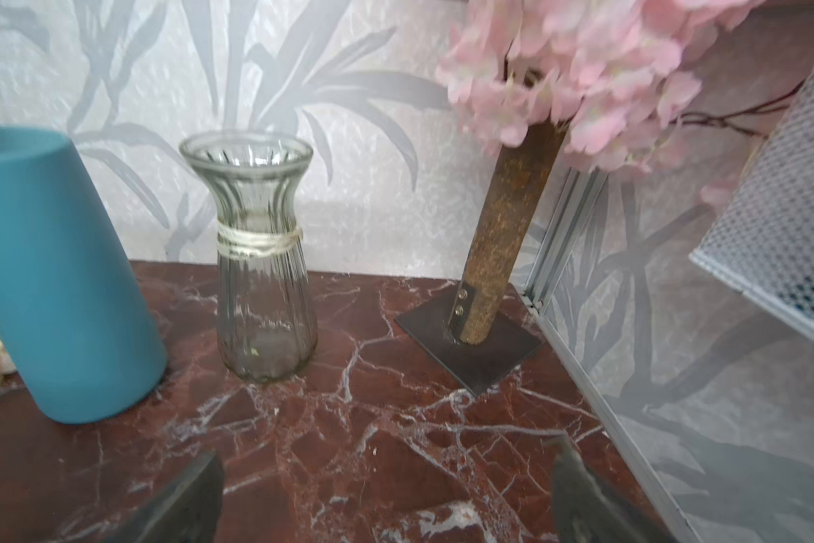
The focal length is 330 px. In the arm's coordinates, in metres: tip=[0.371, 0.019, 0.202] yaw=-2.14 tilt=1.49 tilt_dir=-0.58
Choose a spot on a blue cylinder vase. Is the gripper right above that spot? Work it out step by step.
Blue cylinder vase: pixel (10, 185)
Spot straight below the gripper: below the image
Offset right in the image ≈ -0.227 m
Offset up in the image ≈ 0.137 m
Image right, in the arm's axes = (cos(yaw), sin(yaw)) = (cos(-2.14), sin(-2.14)) = (-0.539, -0.842)
Image up, in the arm's axes = (-sin(yaw), cos(yaw)) = (0.842, -0.539)
Move = offset right × image right + offset up × image up = -0.227 × (-0.539, -0.842) + 0.137 × (0.842, -0.539) = (0.238, 0.117) m
Target = tip + move = (0.371, 0.019) + (0.238, 0.117) = (0.609, 0.136) m
Distance to move = √(0.238² + 0.117²) = 0.265 m
Lined up (within 0.02 m)? 0.265 ≥ 0.02, so no
